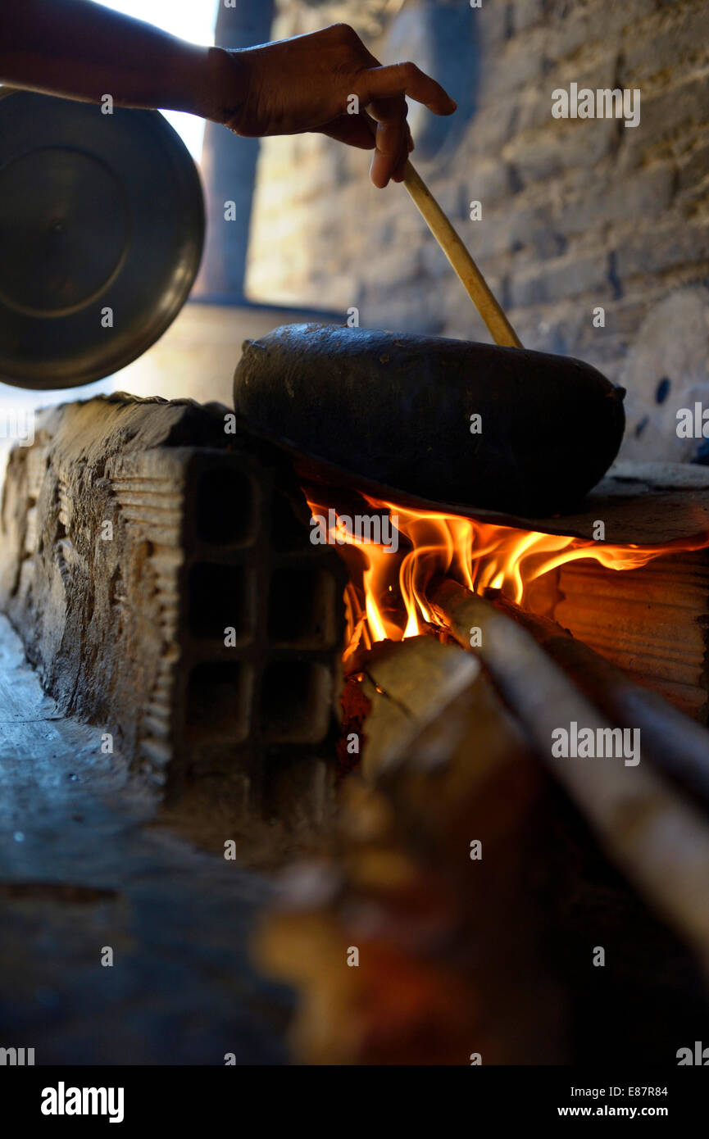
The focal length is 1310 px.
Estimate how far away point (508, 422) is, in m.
0.811
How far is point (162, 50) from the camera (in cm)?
79.8
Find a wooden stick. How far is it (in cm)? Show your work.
Position in the image: (461, 260)
Opposite edges: (406, 164), (513, 347)
Apparent size = √((513 − 406)² + (347 − 164)²) = 212 px
Physical size ≈ 15.0 cm
Depth = focal length × physical size / apparent size = 1310 × 15.0 / 212 = 92.7 cm
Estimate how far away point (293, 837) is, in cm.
72.4
